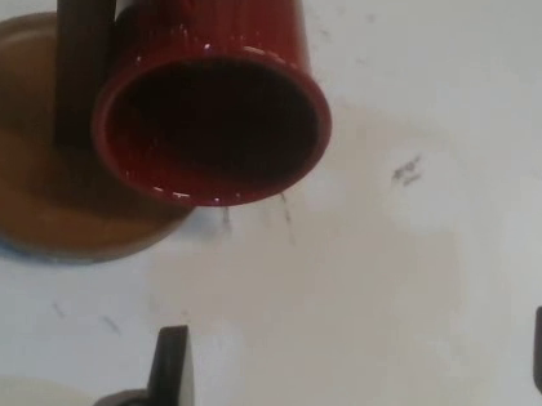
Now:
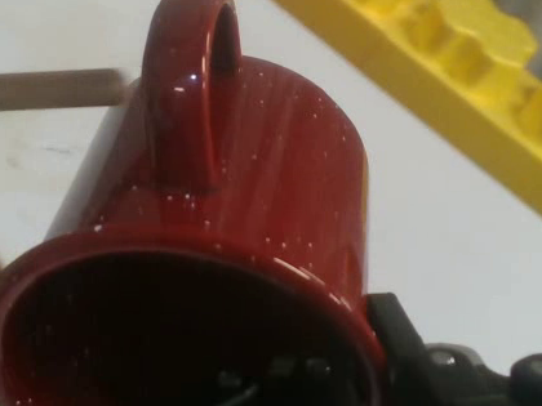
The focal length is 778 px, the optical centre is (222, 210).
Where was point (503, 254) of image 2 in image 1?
out of view
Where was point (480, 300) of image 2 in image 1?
out of view
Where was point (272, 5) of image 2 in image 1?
out of view
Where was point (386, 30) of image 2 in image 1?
out of view
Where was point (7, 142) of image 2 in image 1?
out of view
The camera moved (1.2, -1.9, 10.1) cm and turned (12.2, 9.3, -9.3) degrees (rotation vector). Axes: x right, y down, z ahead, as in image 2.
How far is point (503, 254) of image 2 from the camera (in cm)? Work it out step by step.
Same point in image 1: out of view, so can't triangulate
Depth by eye ≈ 51.0 cm
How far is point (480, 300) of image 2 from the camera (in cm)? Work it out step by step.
Same point in image 1: out of view, so can't triangulate
Depth by eye ≈ 47.0 cm
